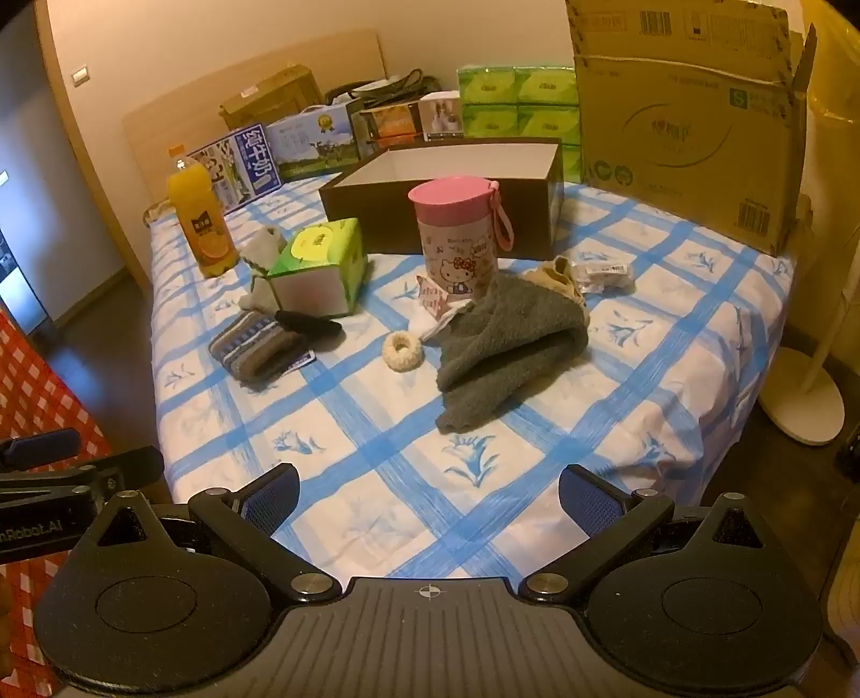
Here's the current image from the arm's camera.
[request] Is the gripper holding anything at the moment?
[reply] No, its jaws are empty
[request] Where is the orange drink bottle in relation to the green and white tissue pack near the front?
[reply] The bottle stands to the left of the tissue pack and a little behind it.
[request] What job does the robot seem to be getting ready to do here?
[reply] Possibly picking up or tidying items
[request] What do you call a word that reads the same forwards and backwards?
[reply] A word that reads the same in both directions is called a palindrome.
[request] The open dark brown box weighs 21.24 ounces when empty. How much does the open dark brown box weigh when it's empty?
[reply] 21.24 ounces
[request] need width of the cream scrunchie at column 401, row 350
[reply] ~0.042 m
